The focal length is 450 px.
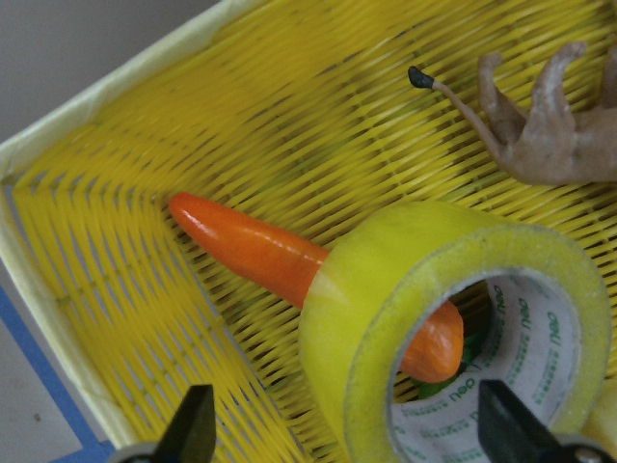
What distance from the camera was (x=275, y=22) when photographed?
0.151 m

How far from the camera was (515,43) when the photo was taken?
18.9 centimetres

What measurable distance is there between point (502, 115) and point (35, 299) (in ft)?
0.637

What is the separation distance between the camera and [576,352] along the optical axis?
0.168 meters

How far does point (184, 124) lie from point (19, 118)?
0.091 metres

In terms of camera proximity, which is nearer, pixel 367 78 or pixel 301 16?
pixel 301 16

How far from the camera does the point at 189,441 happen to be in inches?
4.59

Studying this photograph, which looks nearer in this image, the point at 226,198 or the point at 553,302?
the point at 553,302

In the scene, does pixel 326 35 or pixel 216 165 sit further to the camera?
pixel 216 165

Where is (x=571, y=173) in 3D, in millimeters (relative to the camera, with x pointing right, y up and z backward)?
(103, 23, -177)

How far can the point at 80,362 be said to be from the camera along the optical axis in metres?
0.164

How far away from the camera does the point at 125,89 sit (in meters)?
0.148

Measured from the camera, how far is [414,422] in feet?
0.625

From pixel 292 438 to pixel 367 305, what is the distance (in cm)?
12.6

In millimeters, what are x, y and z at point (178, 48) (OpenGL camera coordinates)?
(-42, 59, -144)

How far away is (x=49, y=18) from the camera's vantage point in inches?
7.88

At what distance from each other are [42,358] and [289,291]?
5.83 inches

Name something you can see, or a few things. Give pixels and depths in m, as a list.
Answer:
- brown toy animal [546, 124]: 0.171 m
- tape [387, 280]: 0.143 m
- orange carrot [251, 251]: 0.188 m
